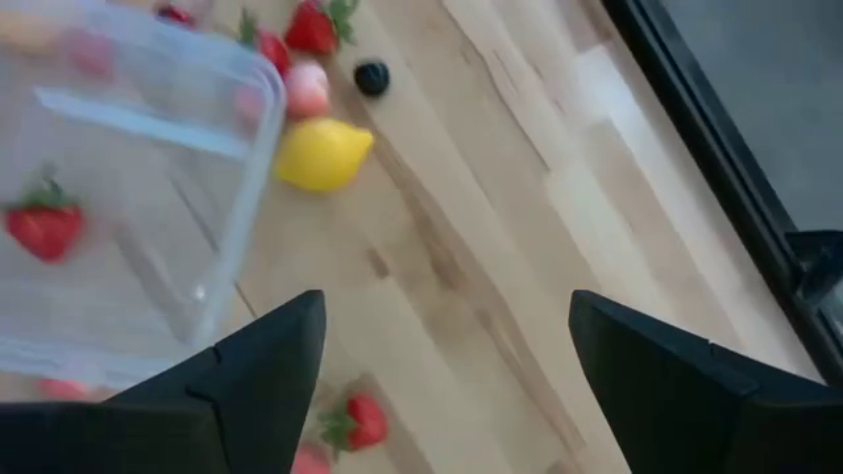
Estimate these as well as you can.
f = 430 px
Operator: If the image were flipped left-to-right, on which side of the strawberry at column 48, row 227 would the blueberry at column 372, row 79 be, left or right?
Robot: left
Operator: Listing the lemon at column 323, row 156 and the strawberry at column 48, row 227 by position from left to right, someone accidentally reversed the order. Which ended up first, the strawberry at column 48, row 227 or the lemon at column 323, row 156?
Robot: the lemon
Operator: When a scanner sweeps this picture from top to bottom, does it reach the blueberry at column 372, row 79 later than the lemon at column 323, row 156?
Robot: no
